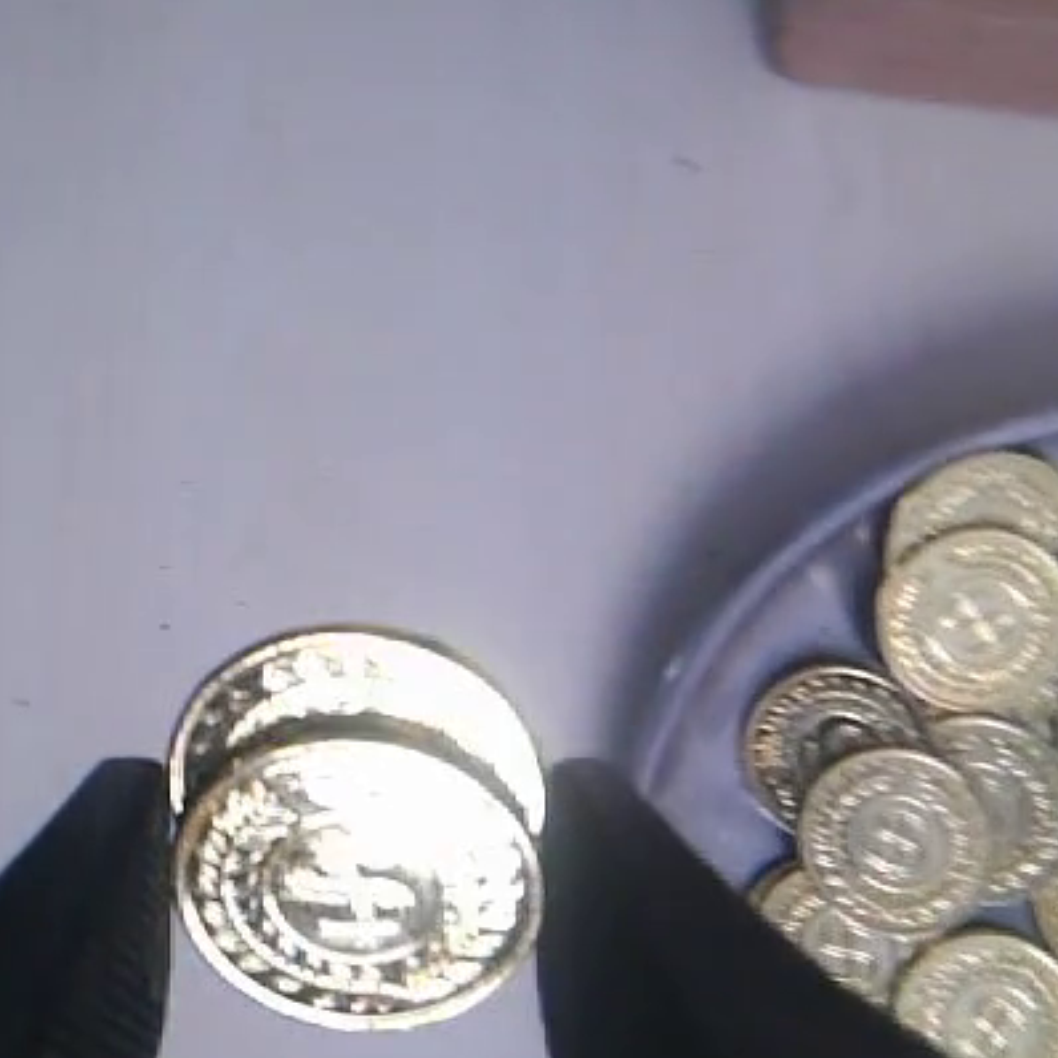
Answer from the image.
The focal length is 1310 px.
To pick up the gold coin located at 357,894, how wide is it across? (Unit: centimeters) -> Somewhere near 3.2 centimeters.
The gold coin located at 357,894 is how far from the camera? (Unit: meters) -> The depth is 0.114 meters.
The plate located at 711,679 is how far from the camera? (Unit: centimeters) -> Around 24.9 centimeters.
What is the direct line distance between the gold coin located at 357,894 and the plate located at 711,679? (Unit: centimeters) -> 15.1 centimeters or so.
